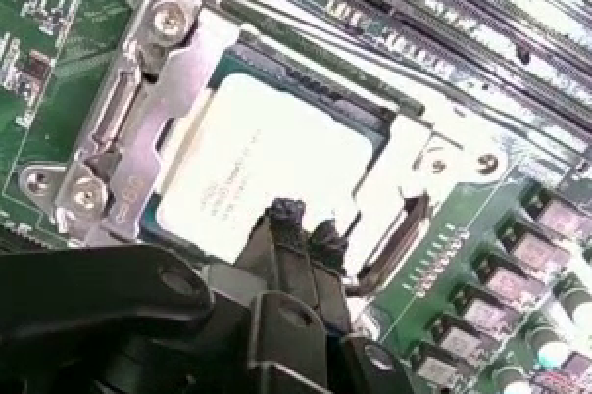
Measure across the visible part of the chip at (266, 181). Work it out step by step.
Physical size: about 3.8 cm
Opposite edges: (186, 142), (331, 214)
Size in the image = sqrt((331 - 186)^2 + (214 - 142)^2) = 162 px
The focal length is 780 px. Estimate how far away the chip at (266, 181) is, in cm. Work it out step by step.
Distance from the camera = focal length * physical size / size in the image = 780 * 3.8 / 162 = 18.3 cm
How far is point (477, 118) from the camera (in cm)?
18.0
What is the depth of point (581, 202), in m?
0.192
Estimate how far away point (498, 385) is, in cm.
21.4
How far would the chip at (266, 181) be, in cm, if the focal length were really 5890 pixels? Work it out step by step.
Distance from the camera = focal length * physical size / size in the image = 5890 * 3.8 / 162 = 138.2 cm
